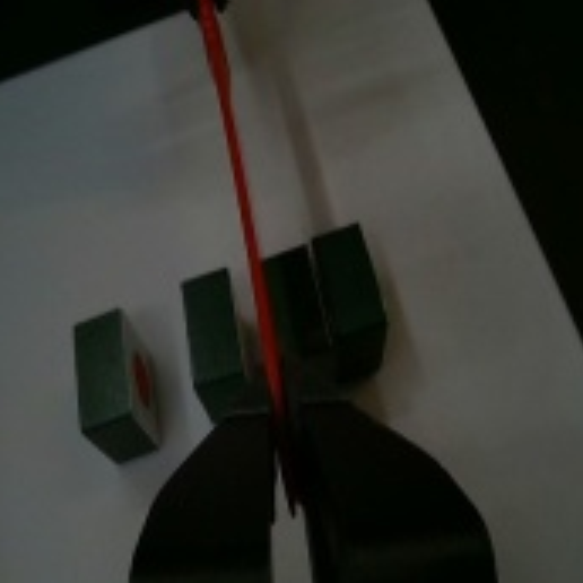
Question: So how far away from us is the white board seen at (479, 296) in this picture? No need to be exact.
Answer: 236 mm.

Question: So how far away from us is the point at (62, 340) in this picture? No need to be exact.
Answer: 241 mm.

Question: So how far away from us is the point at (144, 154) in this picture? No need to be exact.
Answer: 269 mm.

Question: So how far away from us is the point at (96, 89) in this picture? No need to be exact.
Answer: 283 mm.

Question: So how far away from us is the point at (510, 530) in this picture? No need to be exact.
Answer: 205 mm.

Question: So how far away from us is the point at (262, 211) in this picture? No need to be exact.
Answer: 255 mm.

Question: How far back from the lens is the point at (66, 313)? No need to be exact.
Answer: 245 mm.

